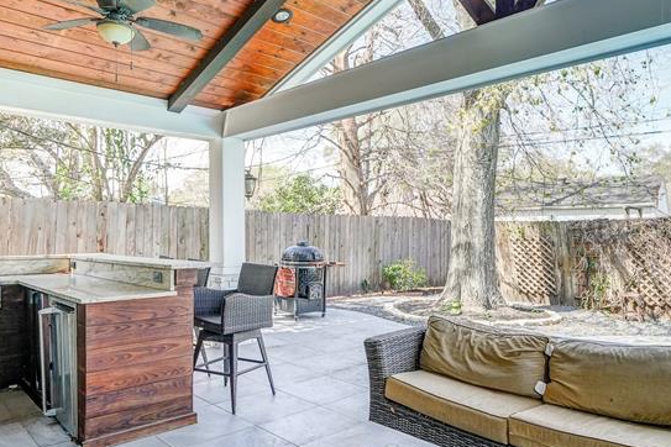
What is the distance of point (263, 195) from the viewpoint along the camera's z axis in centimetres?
1380

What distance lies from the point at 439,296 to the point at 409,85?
485 cm

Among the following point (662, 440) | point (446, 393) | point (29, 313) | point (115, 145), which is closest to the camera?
point (662, 440)

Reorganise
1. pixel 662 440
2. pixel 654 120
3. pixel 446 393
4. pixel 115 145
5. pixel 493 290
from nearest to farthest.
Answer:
pixel 662 440 < pixel 446 393 < pixel 654 120 < pixel 493 290 < pixel 115 145

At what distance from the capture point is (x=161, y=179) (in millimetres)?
11344

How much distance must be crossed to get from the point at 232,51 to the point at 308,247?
321 centimetres

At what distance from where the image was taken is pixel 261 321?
155 inches

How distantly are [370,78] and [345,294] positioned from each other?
5.58 metres

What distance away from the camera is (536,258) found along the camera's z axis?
28.4ft

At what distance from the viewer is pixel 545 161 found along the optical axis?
28.0ft

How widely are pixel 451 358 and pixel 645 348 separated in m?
0.99

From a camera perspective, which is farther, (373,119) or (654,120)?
(373,119)

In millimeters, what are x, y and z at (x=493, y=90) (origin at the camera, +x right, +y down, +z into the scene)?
(2035, -1693, 6617)

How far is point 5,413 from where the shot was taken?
3710 mm

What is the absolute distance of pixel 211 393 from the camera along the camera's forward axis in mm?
4145

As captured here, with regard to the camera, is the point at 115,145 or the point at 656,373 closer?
the point at 656,373

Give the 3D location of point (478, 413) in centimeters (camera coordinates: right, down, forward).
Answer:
(69, 91, 244)

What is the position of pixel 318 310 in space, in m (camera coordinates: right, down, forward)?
(-0.23, 1.26, 7.49)

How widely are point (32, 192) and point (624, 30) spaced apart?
10159mm

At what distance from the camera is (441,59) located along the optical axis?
399 cm

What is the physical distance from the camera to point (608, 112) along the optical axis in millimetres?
6396

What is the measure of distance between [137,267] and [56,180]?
25.1ft

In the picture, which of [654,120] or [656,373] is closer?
[656,373]
